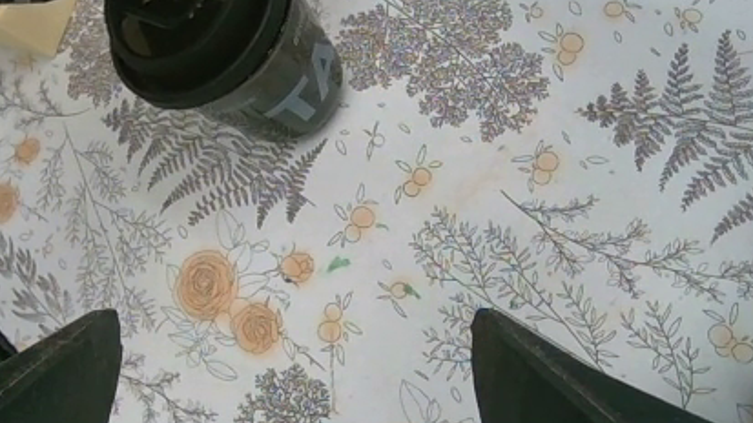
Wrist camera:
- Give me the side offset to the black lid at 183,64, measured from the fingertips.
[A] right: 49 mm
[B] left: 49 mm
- [B]
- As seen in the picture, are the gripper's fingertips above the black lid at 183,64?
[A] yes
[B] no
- [B]
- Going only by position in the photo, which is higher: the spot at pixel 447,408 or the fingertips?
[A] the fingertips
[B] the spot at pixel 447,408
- [A]
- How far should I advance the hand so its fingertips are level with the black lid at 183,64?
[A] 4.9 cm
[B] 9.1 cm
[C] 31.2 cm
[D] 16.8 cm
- [D]
